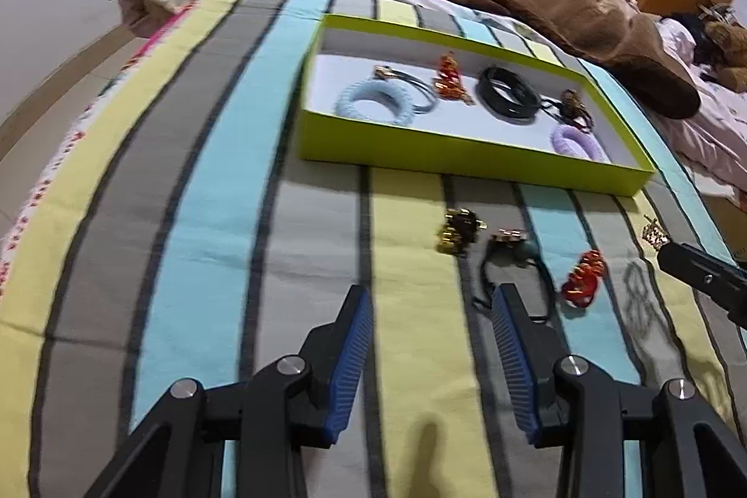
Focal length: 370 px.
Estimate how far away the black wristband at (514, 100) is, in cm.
32.6
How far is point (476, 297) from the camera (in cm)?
18.4
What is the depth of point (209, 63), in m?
0.241
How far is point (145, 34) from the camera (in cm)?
50.3
